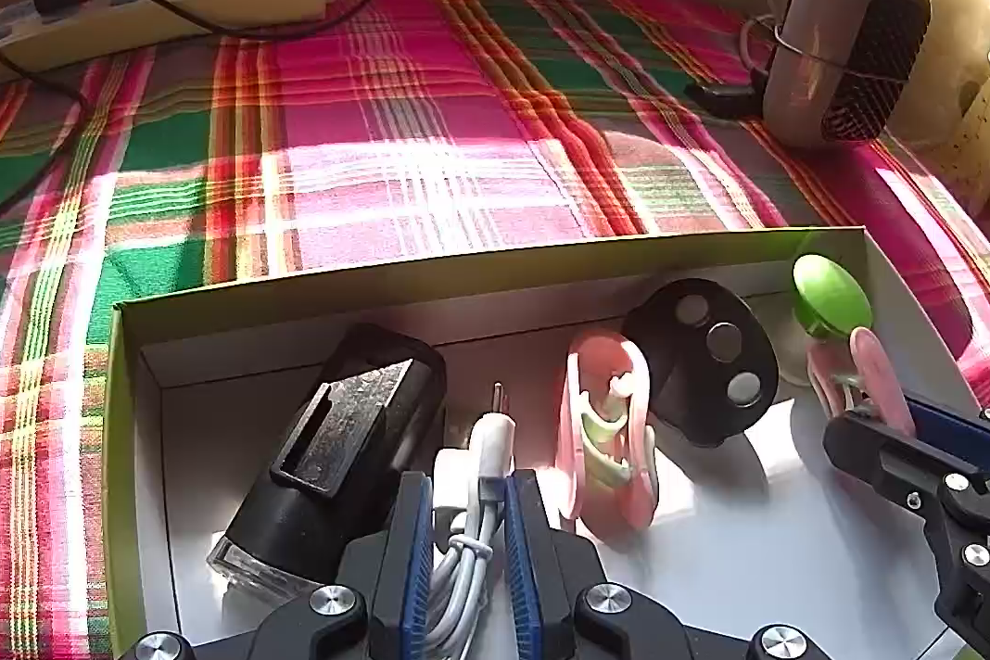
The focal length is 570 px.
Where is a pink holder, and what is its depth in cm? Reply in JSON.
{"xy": [605, 444], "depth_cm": 13.0}
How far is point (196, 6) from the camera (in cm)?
23.8
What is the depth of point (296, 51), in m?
0.248
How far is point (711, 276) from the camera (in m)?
0.167
